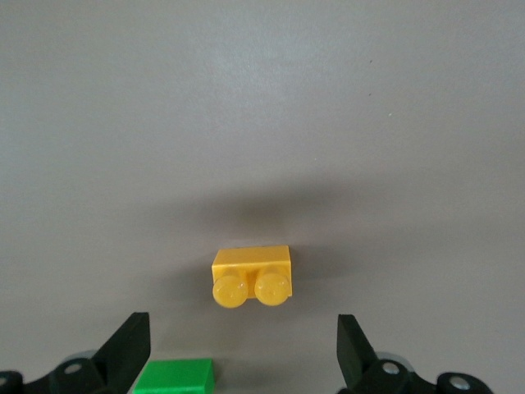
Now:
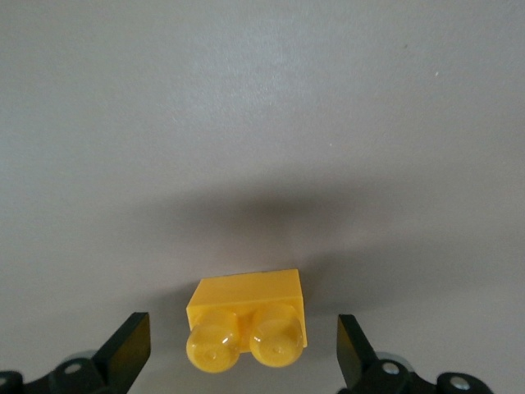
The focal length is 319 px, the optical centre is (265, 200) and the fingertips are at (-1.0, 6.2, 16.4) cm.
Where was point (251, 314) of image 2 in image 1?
[255, 271]
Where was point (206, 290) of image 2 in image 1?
[223, 256]
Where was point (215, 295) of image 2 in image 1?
[230, 259]
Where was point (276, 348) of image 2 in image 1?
[271, 292]
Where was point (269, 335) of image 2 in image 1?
[267, 284]
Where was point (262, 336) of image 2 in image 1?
[262, 285]
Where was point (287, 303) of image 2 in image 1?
[280, 265]
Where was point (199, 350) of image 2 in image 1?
[222, 292]
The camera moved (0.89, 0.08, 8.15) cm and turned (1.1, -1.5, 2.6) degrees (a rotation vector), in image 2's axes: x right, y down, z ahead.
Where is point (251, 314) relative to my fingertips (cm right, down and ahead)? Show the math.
Match in image 1: (255, 271)
Lens distortion: small
With the camera's turn undone = (255, 271) rotated by (-1.1, 1.5, -2.6) degrees = (267, 278)
Shift in y = 278 - 314 = -36 px
Pixels from centre = 278 - 200 = 78 px
Depth = (focal length × move down - pixels from centre × move ahead) / shift = (319 × 0.08 - 78 × 8.15) / (-36) = (25.52 - 635.7) / (-36) = -610.18 / (-36) = 16.9 cm
Right of the camera = (x - centre x) × depth / focal length = (251 - 265) × 16.9 / 319 = -0.7 cm
Down from the camera = (y - centre y) × depth / focal length = (314 - 200) × 16.9 / 319 = 6.0 cm
Offset = (right, down, depth) - fingertips = (-0.7, 6.0, 16.9) - (-1.0, 6.2, 16.4) = (0.3, -0.2, 0.5) cm
Would the fingertips close on that exact spot? yes
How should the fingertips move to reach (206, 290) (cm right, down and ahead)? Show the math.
Match in image 1: (223, 256)
Lens distortion: small
With the camera's turn undone = (223, 256) rotated by (-1.1, 1.5, -2.6) degrees = (234, 264)
Shift in x = 234 - 206 = 28 px
Pixels from centre = 234 - 265 = -31 px
Depth = (focal length × move right - pixels from centre × move ahead) / shift = (319 × 0.89 - (-31) × 8.15) / 28 = (283.91 - (-252.65)) / 28 = 536.56 / 28 = 19.2 cm
Right of the camera = (x - centre x) × depth / focal length = (206 - 265) × 19.2 / 319 = -3.6 cm
Down from the camera = (y - centre y) × depth / focal length = (290 - 200) × 19.2 / 319 = 5.4 cm
Offset = (right, down, depth) - fingertips = (-3.6, 5.4, 19.2) - (-1.0, 6.2, 16.4) = (-2.6, -0.8, 2.8) cm
Would the fingertips close on that exact spot? no
